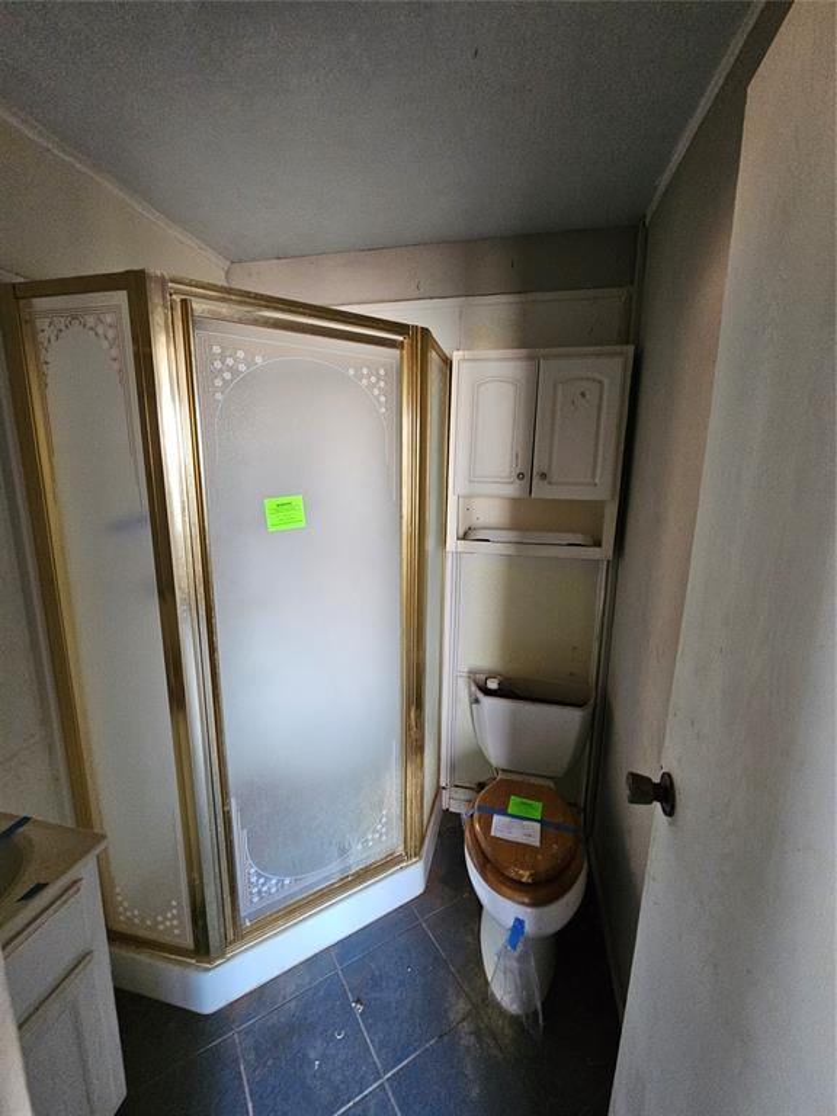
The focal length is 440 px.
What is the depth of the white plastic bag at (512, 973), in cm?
126.4
